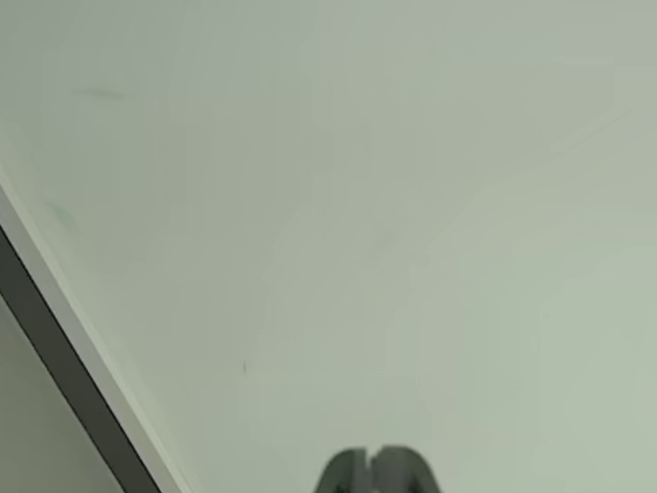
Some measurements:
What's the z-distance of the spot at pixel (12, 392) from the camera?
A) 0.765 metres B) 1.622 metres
A) 0.765 metres
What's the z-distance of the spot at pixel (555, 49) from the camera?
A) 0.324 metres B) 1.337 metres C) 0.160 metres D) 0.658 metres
D) 0.658 metres
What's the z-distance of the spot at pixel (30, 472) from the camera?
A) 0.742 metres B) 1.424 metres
A) 0.742 metres
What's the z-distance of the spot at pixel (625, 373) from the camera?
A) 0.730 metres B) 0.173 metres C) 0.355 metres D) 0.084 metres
A) 0.730 metres
